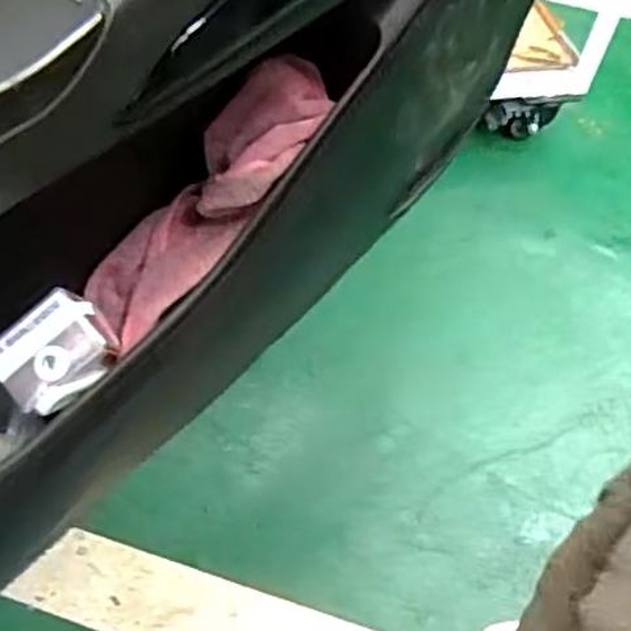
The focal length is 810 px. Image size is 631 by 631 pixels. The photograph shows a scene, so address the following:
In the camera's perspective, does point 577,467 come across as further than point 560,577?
Yes

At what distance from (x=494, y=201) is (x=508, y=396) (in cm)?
37.7

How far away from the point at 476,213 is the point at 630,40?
60.0cm

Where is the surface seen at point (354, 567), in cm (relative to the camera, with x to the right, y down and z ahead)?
(4.6, 30.4, 100.6)

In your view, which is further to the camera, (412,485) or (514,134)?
(514,134)

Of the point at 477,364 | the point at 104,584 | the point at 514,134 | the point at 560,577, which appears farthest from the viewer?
the point at 514,134

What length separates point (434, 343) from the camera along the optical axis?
1.22 m

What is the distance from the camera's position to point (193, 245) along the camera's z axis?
1.471 ft

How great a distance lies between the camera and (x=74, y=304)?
383 millimetres

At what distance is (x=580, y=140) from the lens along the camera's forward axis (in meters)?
1.50

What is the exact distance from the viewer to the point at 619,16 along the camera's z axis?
167.3 centimetres

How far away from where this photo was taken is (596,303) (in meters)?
1.30

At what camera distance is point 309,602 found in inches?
38.58

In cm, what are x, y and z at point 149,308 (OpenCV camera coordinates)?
(-8.7, -0.4, 41.8)

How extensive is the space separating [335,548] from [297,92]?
2.311ft

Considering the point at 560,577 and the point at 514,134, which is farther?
the point at 514,134

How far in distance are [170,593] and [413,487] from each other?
335mm

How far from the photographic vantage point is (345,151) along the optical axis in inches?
18.04

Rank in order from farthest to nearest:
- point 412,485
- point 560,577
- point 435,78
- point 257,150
point 412,485
point 435,78
point 257,150
point 560,577

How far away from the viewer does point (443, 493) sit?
1074 mm

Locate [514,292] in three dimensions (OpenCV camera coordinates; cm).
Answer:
(31.6, -3.8, 130.2)

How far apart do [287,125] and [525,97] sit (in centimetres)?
110.5

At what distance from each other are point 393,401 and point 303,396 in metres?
0.13
